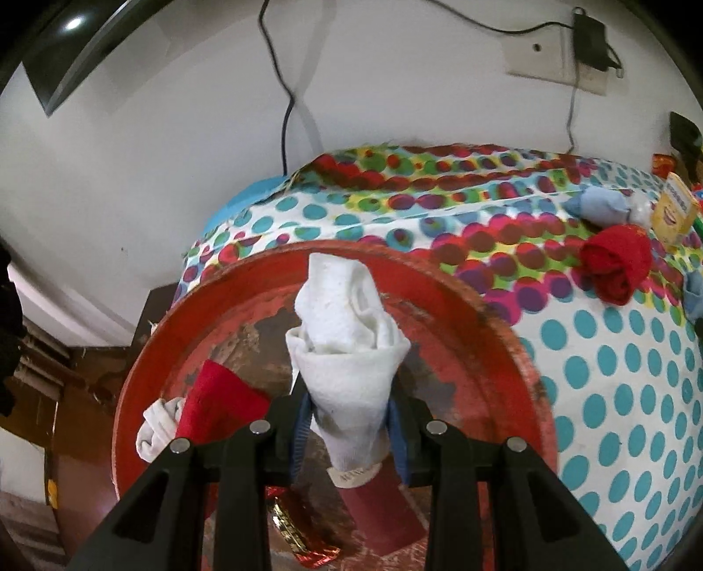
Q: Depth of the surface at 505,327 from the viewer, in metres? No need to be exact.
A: From where the picture was taken, the surface at 505,327 is about 0.13 m away.
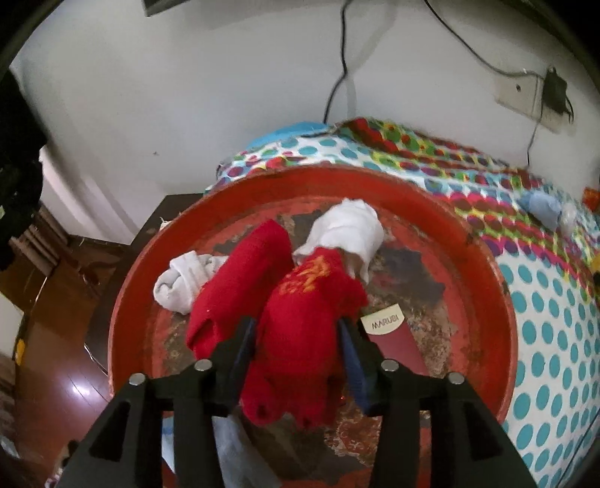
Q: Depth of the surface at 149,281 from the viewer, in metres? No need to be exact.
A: From where the picture was taken, the surface at 149,281 is about 0.19 m away.
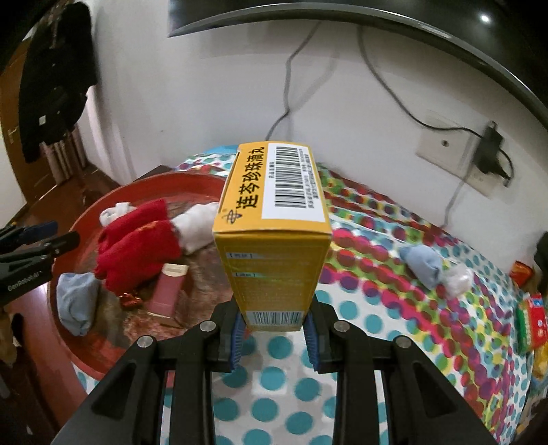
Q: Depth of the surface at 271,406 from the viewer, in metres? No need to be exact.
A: From where the picture was taken, the surface at 271,406 is about 0.14 m away.
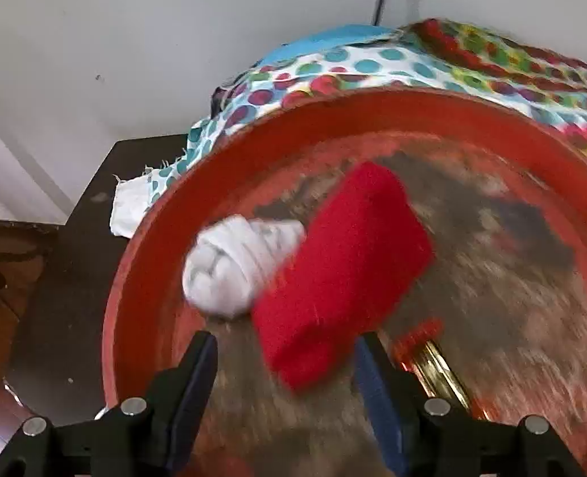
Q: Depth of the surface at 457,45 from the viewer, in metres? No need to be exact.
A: From where the picture was taken, the surface at 457,45 is about 0.30 m away.
